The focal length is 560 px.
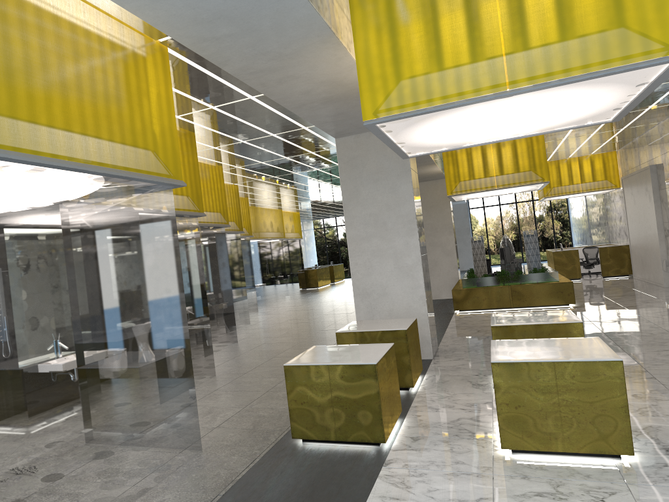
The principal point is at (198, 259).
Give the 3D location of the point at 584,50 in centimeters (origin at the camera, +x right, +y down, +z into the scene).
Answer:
(390, -211, 564)

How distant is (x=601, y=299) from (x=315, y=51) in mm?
17747

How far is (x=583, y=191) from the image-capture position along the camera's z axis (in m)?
26.7

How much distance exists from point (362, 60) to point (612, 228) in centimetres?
2997

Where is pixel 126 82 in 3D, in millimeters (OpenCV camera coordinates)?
(-921, -2263, 7140)

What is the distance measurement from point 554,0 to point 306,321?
1746 cm

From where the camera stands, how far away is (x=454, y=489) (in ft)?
19.6

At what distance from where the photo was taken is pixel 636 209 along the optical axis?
76.3 ft

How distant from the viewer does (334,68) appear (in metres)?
8.27

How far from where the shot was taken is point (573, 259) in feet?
87.9

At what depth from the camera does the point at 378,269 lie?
43.0 ft

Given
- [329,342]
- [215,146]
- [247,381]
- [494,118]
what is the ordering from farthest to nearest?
[329,342]
[215,146]
[247,381]
[494,118]

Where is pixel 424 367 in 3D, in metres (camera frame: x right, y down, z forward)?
(4.80, 2.30, 11.87)

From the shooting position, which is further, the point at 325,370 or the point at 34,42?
the point at 325,370

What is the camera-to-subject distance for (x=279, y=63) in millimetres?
7808

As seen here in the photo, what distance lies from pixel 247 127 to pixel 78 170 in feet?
26.7

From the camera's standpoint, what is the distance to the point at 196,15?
6.02 m

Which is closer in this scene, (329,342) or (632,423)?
(632,423)

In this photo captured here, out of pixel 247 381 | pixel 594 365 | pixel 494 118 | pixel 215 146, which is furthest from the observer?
pixel 215 146

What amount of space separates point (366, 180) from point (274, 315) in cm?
1375

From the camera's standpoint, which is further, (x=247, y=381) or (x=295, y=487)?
(x=247, y=381)

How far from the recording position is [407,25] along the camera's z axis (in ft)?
21.0

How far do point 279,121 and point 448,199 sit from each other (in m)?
14.8
